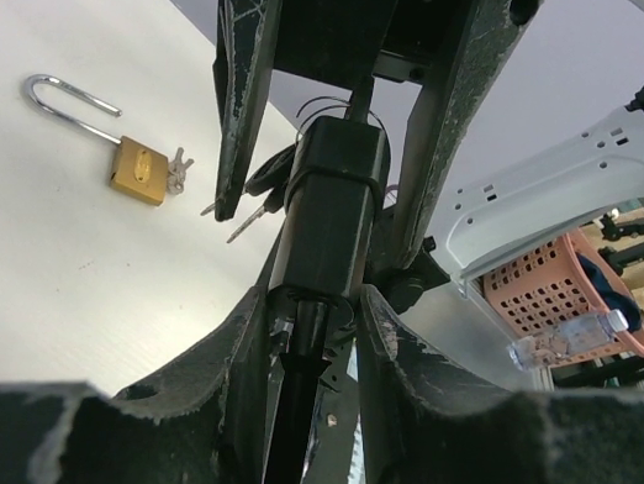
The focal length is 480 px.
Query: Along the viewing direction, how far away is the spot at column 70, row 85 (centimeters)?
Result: Maybe 42 centimeters.
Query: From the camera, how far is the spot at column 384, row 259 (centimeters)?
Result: The camera is 44 centimeters from the spot at column 384, row 259.
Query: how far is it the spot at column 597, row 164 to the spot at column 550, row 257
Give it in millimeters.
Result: ~453 millimeters
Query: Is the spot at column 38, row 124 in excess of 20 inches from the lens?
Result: No
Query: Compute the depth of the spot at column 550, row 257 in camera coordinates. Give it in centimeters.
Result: The camera is 79 centimeters from the spot at column 550, row 257.
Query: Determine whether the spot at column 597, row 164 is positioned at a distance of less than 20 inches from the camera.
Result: Yes
